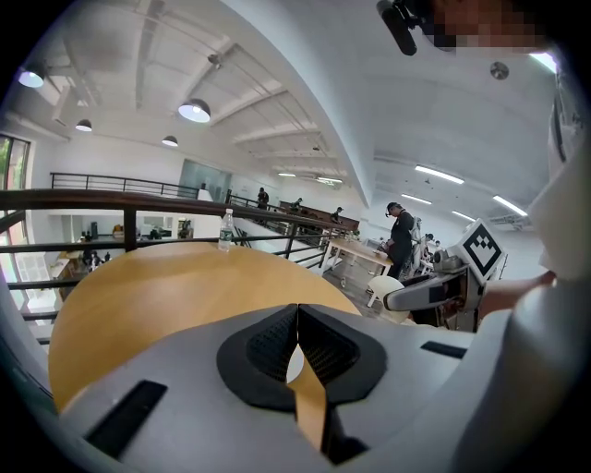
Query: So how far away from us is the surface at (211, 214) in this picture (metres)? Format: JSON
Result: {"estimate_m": 0.74}
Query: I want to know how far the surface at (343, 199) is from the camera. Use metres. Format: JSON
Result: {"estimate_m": 5.61}
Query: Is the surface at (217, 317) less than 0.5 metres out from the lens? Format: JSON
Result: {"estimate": true}
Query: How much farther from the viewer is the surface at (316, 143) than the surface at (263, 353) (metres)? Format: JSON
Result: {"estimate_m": 3.88}
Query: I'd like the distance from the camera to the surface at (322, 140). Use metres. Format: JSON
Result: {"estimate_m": 3.70}
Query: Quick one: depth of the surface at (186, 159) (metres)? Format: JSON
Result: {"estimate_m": 4.07}
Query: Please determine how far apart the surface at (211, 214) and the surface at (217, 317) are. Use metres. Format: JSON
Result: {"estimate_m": 0.62}
